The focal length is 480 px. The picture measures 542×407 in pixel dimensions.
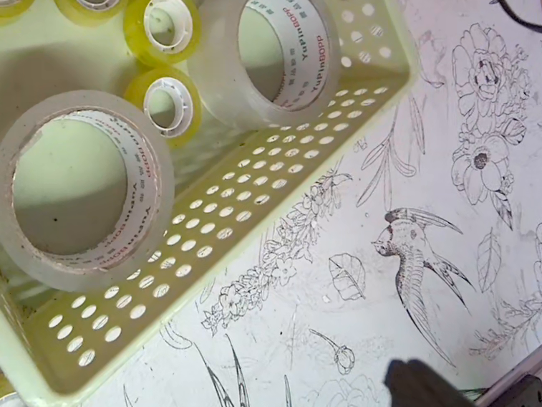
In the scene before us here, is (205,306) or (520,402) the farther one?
(520,402)

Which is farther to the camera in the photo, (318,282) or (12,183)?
(318,282)

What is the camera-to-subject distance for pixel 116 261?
247 mm

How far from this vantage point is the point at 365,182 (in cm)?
43.5

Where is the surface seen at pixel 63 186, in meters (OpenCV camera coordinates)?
(-0.121, -0.008, 0.266)

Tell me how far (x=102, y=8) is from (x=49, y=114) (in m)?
0.078

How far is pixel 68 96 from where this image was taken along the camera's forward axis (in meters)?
0.224

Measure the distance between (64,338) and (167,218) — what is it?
0.252 feet

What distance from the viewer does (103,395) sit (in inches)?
11.72

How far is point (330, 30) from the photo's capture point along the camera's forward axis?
328mm

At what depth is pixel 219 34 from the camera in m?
0.294

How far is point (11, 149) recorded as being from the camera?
20.8 cm

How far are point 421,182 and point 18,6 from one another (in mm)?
376

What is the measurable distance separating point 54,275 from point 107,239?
0.057m

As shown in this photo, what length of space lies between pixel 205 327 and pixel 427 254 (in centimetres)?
23.6

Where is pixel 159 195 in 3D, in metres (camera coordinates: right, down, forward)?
(-0.062, -0.004, 0.259)

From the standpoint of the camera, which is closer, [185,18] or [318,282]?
[185,18]

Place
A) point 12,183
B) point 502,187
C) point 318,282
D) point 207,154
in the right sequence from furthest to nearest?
point 502,187
point 318,282
point 207,154
point 12,183

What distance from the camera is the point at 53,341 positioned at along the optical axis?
0.235m

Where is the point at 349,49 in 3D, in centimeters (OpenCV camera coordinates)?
(5.2, -10.2, 34.7)

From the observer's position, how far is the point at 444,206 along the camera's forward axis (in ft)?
1.657

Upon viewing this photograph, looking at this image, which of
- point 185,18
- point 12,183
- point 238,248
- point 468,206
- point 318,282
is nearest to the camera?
point 12,183

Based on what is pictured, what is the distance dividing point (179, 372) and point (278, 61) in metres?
0.213
